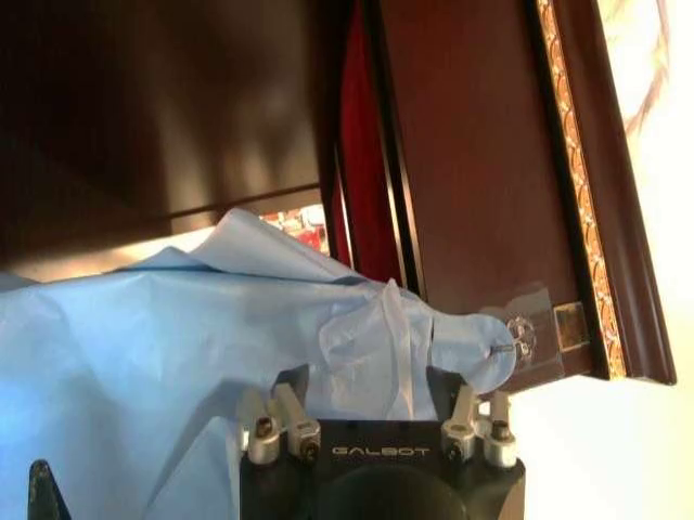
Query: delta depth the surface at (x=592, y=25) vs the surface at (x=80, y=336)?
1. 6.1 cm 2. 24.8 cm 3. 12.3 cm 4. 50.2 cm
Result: 1
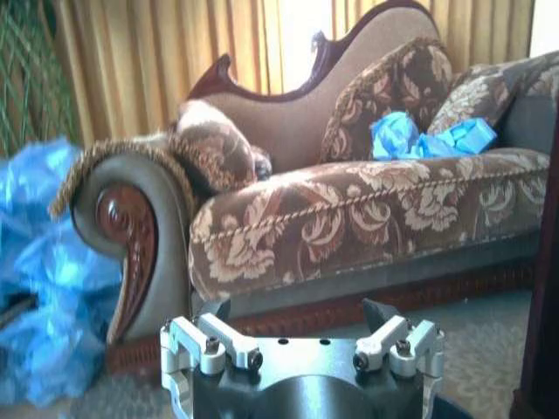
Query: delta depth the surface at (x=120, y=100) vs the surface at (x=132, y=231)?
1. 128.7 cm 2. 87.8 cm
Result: 1
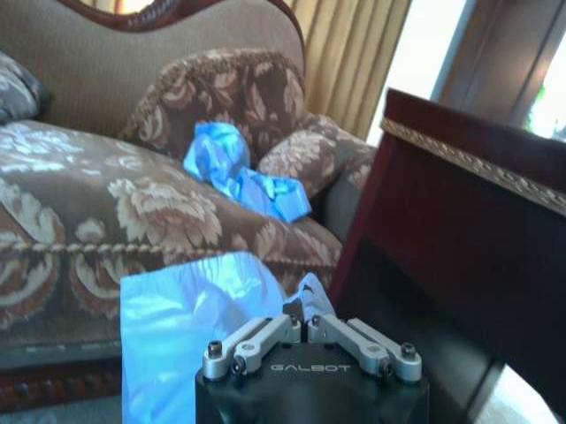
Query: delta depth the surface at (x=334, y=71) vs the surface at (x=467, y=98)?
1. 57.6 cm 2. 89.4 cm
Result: 1
